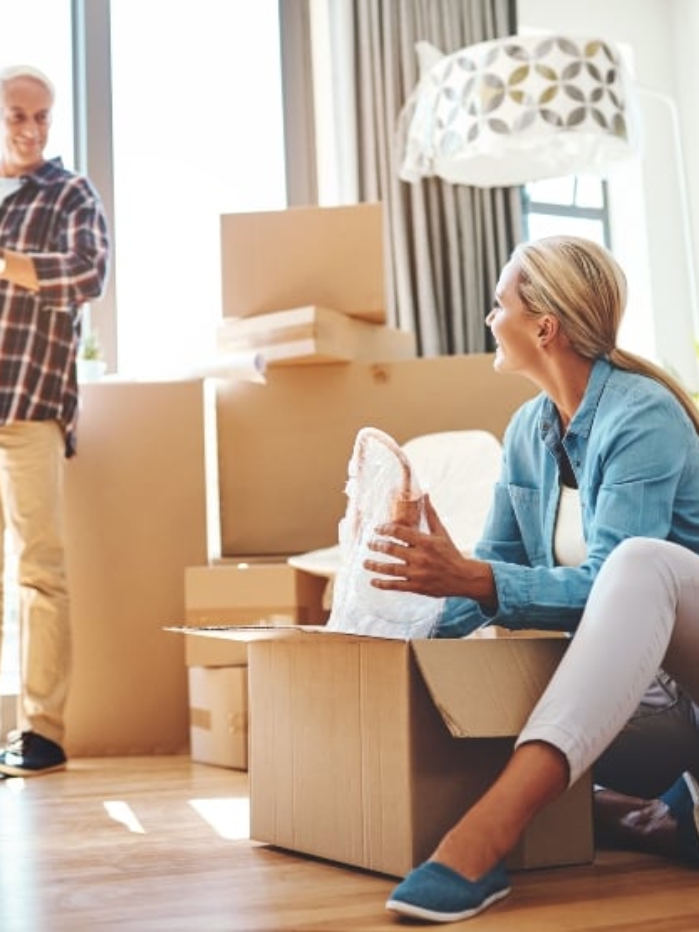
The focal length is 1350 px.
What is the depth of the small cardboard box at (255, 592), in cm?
292.4
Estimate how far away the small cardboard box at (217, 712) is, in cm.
289.5
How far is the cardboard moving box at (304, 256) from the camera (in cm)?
320.9
